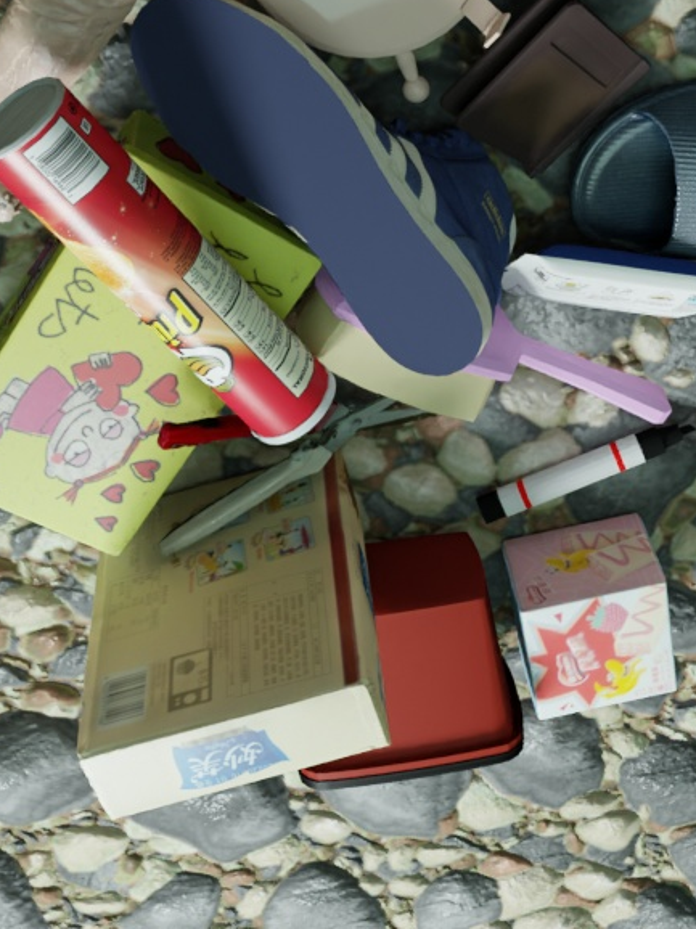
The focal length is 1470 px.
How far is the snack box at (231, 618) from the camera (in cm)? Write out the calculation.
Edge pixels: (231, 478), (231, 789)
Physical size ≈ 17.6 cm
Apparent size = 789 - 478 = 311 px
Depth = focal length × physical size / apparent size = 1470 × 17.6 / 311 = 83.2 cm
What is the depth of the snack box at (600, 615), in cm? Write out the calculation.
Edge pixels: (575, 525), (612, 705)
Physical size ≈ 11.9 cm
Apparent size = √((612 - 575)² + (705 - 525)²) = 184 px
Depth = focal length × physical size / apparent size = 1470 × 11.9 / 184 = 95.1 cm
